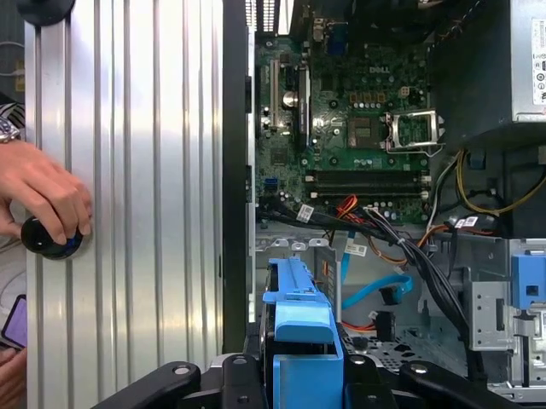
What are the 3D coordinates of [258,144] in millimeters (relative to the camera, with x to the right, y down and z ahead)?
(-17, -82, 438)

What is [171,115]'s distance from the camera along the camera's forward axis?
0.454m

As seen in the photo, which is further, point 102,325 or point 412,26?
point 102,325

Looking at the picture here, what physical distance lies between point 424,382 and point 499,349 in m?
0.256

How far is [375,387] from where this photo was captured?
9.4 cm

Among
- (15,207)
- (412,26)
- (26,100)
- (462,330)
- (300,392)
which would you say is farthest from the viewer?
(26,100)

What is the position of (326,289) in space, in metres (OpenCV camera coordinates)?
(0.051, 0.074, 0.309)

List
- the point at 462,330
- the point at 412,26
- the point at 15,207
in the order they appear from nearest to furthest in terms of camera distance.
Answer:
the point at 462,330 → the point at 412,26 → the point at 15,207

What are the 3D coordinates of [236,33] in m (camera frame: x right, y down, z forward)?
(-0.028, -0.145, 0.279)

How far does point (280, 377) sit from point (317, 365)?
12 mm

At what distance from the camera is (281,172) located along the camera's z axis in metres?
0.437

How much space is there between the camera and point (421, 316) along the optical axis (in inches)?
17.78

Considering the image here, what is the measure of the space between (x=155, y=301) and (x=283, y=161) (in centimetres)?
25.1

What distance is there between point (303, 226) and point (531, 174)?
0.969 feet

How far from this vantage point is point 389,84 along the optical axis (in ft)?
1.449

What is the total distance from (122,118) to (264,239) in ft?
0.820

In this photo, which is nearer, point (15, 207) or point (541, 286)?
point (541, 286)

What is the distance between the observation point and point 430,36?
42.4 cm

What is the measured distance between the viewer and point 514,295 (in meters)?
0.290

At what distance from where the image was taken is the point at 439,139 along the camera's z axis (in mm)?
416

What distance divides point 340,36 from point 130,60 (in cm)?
27.9

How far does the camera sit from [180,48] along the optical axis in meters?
0.457
